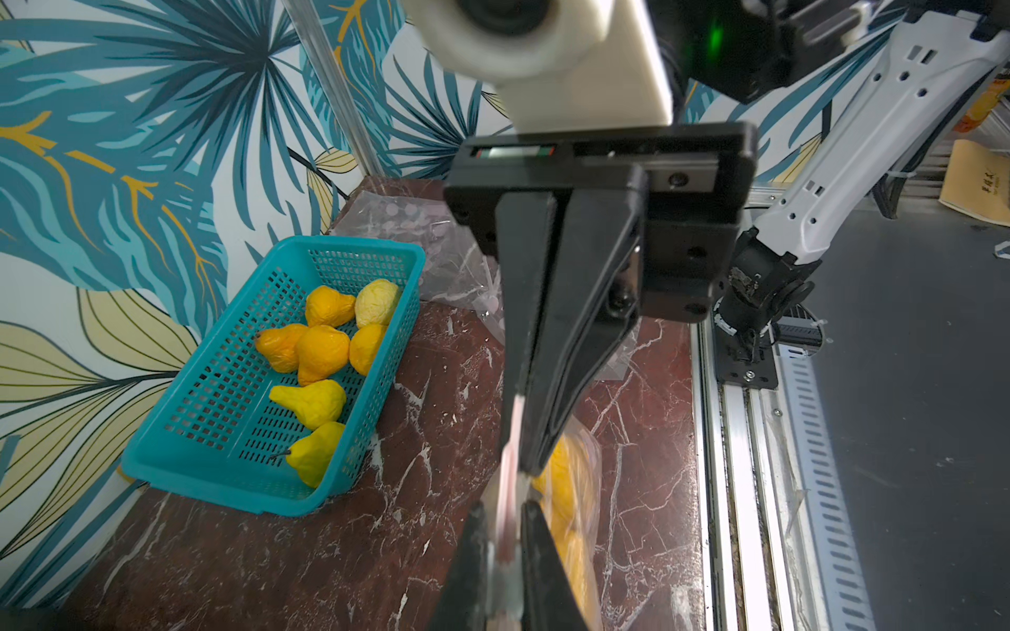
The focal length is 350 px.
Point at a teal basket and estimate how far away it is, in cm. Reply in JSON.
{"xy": [230, 438], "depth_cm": 49.2}
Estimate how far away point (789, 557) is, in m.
0.36
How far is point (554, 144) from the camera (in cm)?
12.0
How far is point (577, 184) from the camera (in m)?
0.11
